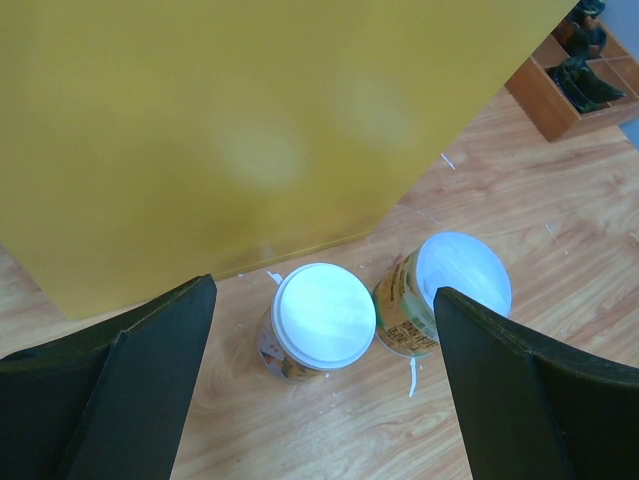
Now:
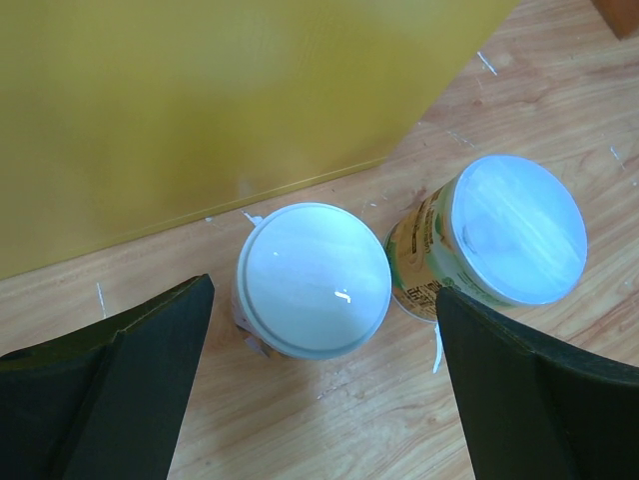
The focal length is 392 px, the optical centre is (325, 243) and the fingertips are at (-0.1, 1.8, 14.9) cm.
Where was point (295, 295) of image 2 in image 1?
[311, 324]
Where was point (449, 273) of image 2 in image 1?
[416, 313]
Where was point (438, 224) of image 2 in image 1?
[408, 279]
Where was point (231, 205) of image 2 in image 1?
[256, 265]
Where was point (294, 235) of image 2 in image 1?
[311, 284]
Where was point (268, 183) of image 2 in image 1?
[283, 249]
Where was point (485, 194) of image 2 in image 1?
[439, 258]
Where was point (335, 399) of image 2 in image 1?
[335, 414]
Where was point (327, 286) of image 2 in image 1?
[333, 319]
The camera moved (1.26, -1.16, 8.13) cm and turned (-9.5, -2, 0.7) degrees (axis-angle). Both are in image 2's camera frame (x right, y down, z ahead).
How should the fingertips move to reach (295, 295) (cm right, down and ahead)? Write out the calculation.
In image 1: (311, 324)
Lens distortion: small
Corrected for the turn = (311, 324) rotated by (9.5, 2, -0.7) degrees = (325, 258)
Parallax in y = 258 - 295 = -37 px
Pixels from centre = 258 - 243 = 15 px
Depth = (focal length · move down - pixels from centre · move ahead) / parallax = (392 · (-1.16) - 15 · 8.13) / (-37) = (-454.72 - 121.95) / (-37) = -576.67 / (-37) = 15.6 cm
Right of the camera = (x - centre x) · depth / focal length = (295 - 325) · 15.6 / 392 = -1.2 cm
Down from the camera = (y - centre y) · depth / focal length = (295 - 243) · 15.6 / 392 = 2.1 cm
From the fingertips = (right, down, depth) - fingertips = (-1.2, 2.1, 15.6) - (-0.1, 1.8, 14.9) = (-1.1, 0.3, 0.7) cm
Would the fingertips close on that exact spot? yes
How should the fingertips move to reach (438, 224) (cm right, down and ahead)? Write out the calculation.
In image 1: (408, 279)
Lens distortion: small
Corrected for the turn = (408, 279) rotated by (9.5, 2, -0.7) degrees = (422, 213)
Parallax in x = 422 - 438 = -16 px
Pixels from centre = 422 - 325 = 97 px
Depth = (focal length · move right - pixels from centre · move ahead) / parallax = (392 · 1.26 - 97 · 8.13) / (-16) = (493.92 - 788.61) / (-16) = -294.69 / (-16) = 18.4 cm
Right of the camera = (x - centre x) · depth / focal length = (438 - 325) · 18.4 / 392 = 5.3 cm
Down from the camera = (y - centre y) · depth / focal length = (224 - 243) · 18.4 / 392 = -0.9 cm
From the fingertips = (right, down, depth) - fingertips = (5.3, -0.9, 18.4) - (-0.1, 1.8, 14.9) = (5.4, -2.7, 3.5) cm
Would the fingertips close on that exact spot? no
